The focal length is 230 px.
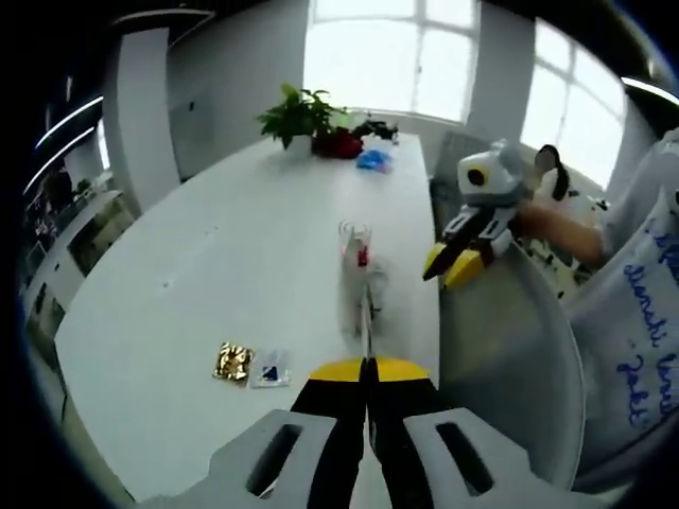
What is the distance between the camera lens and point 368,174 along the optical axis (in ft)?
2.759

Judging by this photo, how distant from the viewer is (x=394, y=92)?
5.688 feet

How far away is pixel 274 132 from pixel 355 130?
0.566 m

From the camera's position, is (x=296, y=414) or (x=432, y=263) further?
(x=432, y=263)

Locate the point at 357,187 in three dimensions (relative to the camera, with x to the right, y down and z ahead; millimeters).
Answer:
(-13, -258, 745)

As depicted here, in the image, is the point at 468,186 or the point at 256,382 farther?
the point at 256,382

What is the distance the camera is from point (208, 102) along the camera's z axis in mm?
1708

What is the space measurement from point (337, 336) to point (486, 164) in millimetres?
319

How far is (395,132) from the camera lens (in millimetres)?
1390

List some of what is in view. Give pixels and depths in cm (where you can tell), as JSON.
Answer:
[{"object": "red collar", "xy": [362, 257]}, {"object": "white table", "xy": [213, 265], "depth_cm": 43.8}, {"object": "grey chair", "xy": [509, 362]}, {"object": "potted plant", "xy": [299, 115], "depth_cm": 82.5}]

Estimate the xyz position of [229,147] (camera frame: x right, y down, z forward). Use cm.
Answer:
(-162.4, -141.4, 217.3)

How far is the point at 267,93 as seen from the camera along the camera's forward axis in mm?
1752

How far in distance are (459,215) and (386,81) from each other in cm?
218.5

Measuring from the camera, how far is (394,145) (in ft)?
4.118

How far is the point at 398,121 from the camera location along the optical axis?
189.9 centimetres

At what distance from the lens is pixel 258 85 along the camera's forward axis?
65.66 inches

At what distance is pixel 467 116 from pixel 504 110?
417 millimetres

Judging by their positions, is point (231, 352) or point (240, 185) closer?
point (231, 352)
